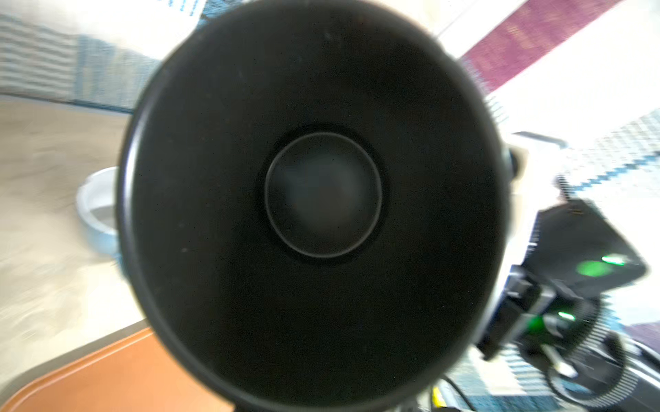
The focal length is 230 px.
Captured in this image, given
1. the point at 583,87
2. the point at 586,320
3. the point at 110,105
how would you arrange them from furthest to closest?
1. the point at 583,87
2. the point at 110,105
3. the point at 586,320

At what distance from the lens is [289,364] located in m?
0.067

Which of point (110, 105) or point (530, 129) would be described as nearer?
point (110, 105)

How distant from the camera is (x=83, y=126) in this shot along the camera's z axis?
14.11 inches

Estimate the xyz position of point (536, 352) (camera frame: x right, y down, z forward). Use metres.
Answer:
(0.205, 0.135, 0.216)

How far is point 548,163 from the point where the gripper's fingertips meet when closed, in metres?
0.167

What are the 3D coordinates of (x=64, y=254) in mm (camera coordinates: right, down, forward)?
(-306, 64, 280)

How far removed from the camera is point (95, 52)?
339 mm

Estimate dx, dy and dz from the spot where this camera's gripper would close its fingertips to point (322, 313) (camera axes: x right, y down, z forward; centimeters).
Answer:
(0.3, -1.2, -1.0)

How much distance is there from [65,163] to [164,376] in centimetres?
30.2

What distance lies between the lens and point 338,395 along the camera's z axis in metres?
0.055

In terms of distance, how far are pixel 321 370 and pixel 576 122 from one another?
2.502ft

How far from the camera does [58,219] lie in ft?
0.954

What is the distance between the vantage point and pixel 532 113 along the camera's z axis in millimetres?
557

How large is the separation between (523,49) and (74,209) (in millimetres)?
932

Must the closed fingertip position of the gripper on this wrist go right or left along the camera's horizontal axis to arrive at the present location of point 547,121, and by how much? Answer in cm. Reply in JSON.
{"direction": "right", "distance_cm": 54.4}

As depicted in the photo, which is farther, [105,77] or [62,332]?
[105,77]

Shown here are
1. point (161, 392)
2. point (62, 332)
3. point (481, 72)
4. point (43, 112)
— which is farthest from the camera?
point (481, 72)

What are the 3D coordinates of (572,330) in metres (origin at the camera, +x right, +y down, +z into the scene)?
(0.221, 0.106, 0.199)

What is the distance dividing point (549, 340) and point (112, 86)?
2.142 ft

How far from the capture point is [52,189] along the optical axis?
0.300m

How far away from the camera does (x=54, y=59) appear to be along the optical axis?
0.322 metres

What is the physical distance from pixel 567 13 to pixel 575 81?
0.469ft

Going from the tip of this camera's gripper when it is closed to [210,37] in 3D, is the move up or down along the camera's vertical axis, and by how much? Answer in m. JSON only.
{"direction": "up", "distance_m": 0.083}

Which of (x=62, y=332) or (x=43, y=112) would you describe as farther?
(x=43, y=112)

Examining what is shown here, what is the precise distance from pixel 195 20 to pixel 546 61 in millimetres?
752

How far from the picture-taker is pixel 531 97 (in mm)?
557
